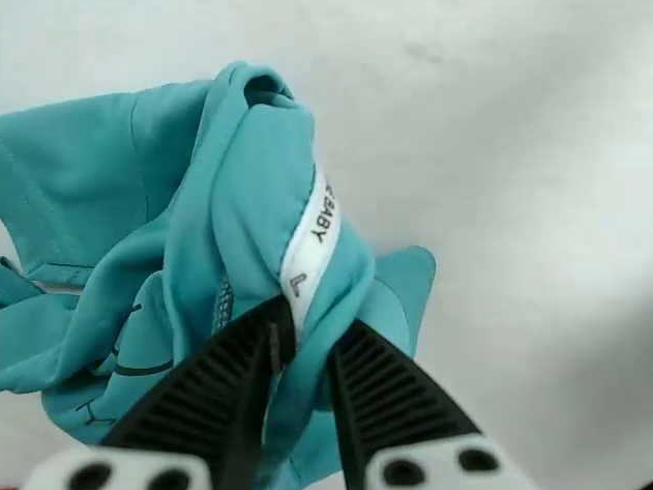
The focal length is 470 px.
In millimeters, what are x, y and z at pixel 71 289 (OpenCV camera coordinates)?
(-130, 23, 239)

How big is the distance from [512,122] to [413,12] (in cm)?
6.5

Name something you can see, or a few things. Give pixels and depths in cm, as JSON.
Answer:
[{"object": "crumpled teal shirt", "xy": [152, 204], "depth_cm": 21.8}]

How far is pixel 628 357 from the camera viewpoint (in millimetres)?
238

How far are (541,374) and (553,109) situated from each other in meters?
0.133

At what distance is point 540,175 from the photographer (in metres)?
0.217

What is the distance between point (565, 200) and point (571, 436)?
129 mm

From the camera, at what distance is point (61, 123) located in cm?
20.2

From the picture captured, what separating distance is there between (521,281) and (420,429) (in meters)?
0.166

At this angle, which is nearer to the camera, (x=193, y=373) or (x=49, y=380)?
(x=193, y=373)

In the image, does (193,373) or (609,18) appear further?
(609,18)

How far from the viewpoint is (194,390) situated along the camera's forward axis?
93 millimetres

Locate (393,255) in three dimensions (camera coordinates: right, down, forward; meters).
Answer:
(0.032, 0.005, 0.219)

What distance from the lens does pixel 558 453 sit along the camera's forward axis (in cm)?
25.5

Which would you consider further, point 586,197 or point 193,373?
point 586,197

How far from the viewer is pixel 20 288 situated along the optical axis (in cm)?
23.9

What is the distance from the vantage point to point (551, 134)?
211mm

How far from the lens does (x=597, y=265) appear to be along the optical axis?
226 millimetres
